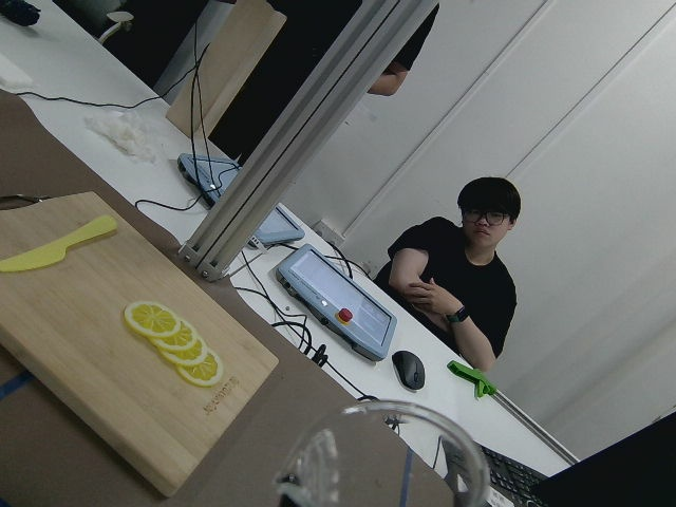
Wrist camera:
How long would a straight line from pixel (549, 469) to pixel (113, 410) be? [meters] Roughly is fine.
About 1.1 m.
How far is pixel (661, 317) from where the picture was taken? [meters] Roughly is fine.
About 2.1 m.
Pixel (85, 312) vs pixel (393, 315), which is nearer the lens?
Pixel (85, 312).
